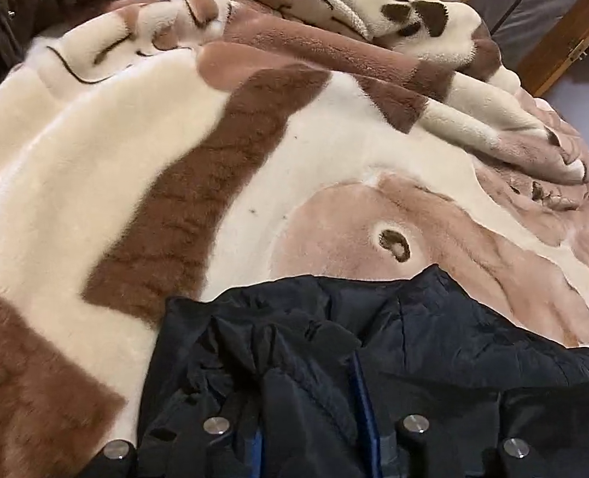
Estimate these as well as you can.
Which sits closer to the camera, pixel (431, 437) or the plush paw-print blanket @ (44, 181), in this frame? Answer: That would be pixel (431, 437).
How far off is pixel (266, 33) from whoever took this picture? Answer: That's 379mm.
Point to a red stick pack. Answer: I can't tell, because I don't see any red stick pack.
